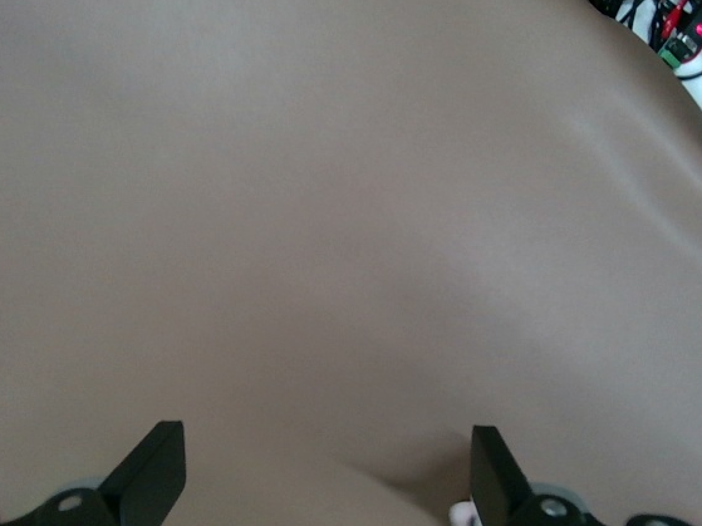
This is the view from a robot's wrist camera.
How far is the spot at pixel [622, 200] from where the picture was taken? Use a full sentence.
The picture puts the spot at pixel [622, 200] at a depth of 55.0cm.

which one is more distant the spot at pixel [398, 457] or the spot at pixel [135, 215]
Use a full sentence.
Ranking the spot at pixel [398, 457] and the spot at pixel [135, 215] by depth, the farther comes out as the spot at pixel [398, 457].

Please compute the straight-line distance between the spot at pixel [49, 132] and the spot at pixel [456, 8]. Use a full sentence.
The estimated distance from the spot at pixel [456, 8] to the spot at pixel [49, 132] is 43.6cm.

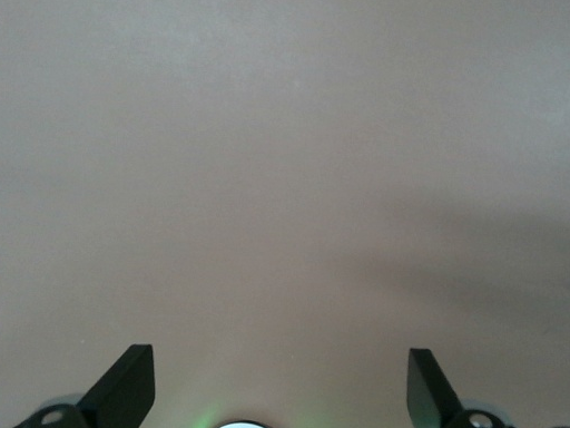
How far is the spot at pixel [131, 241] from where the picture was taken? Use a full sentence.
The picture puts the spot at pixel [131, 241] at a depth of 62.4cm.

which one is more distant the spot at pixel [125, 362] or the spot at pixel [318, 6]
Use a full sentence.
Ranking the spot at pixel [125, 362] and the spot at pixel [318, 6] by depth, the farther comes out as the spot at pixel [318, 6].

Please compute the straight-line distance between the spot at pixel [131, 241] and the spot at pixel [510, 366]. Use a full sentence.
The estimated distance from the spot at pixel [510, 366] to the spot at pixel [131, 241] is 56.2cm.

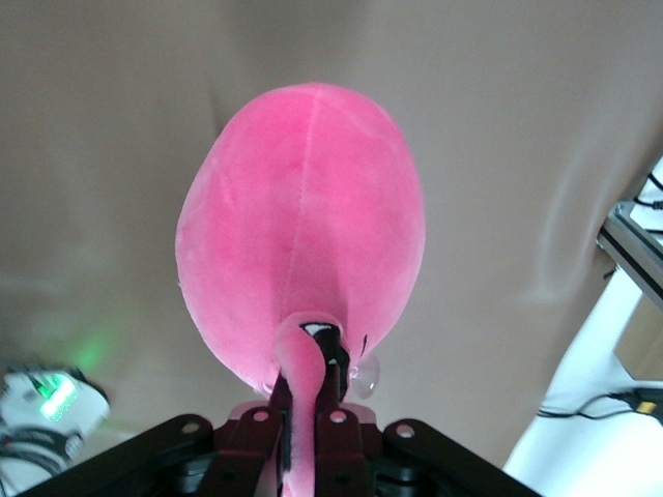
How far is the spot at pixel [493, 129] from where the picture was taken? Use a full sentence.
The picture puts the spot at pixel [493, 129] at a depth of 50.7cm.

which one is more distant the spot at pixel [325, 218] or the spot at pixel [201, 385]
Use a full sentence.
Ranking the spot at pixel [325, 218] and the spot at pixel [201, 385] by depth, the farther comes out as the spot at pixel [201, 385].

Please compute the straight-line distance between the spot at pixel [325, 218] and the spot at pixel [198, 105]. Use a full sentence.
The estimated distance from the spot at pixel [198, 105] to the spot at pixel [325, 218] is 42.3cm.

